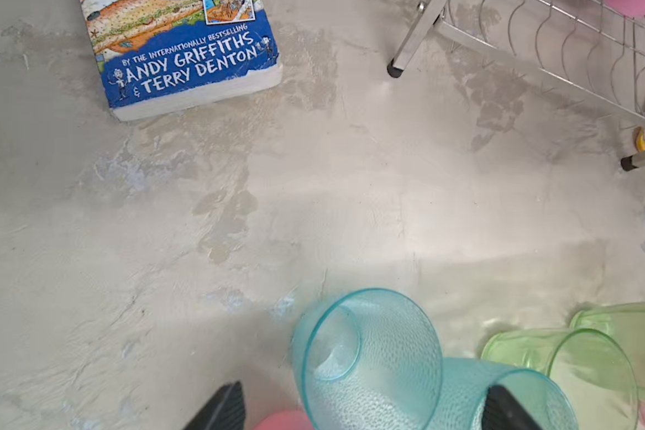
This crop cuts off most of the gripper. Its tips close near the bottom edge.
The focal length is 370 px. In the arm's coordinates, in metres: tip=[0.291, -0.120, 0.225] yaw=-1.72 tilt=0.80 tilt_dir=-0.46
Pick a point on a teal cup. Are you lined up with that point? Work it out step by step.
Teal cup: pixel (529, 381)
Spot straight below the gripper: (277, 343)
Error right in the image ≈ 0.143 m
Error up in the image ≈ -0.018 m
Image right, in the arm's axes = (cos(yaw), sin(yaw)) = (cos(-1.72), sin(-1.72)) = (-0.149, -0.989)
Image up, in the arm's axes = (-sin(yaw), cos(yaw)) = (0.989, -0.149)
Move = error right × image right + error up × image up = 0.143 × (-0.149, -0.989) + (-0.018) × (0.989, -0.149) = (-0.039, -0.139) m
New position = tip + move = (0.291, -0.120) + (-0.039, -0.139) = (0.252, -0.259) m
Distance to move = √((-0.039)² + (-0.139)²) = 0.144 m
Lined up (within 0.02 m)? 0.144 ≥ 0.02, so no
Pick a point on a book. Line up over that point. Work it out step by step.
Book: pixel (182, 40)
Spot straight below the gripper: (277, 343)
Error right in the image ≈ -0.087 m
Error up in the image ≈ 0.210 m
Image right, in the arm's axes = (cos(yaw), sin(yaw)) = (cos(-1.72), sin(-1.72)) = (-0.149, -0.989)
Image up, in the arm's axes = (-sin(yaw), cos(yaw)) = (0.989, -0.149)
Move = error right × image right + error up × image up = -0.087 × (-0.149, -0.989) + 0.210 × (0.989, -0.149) = (0.221, 0.055) m
New position = tip + move = (0.291, -0.120) + (0.221, 0.055) = (0.512, -0.065) m
Distance to move = √(0.221² + 0.055²) = 0.228 m
Lined up before the move (within 0.02 m)? 0.228 ≥ 0.02, so no
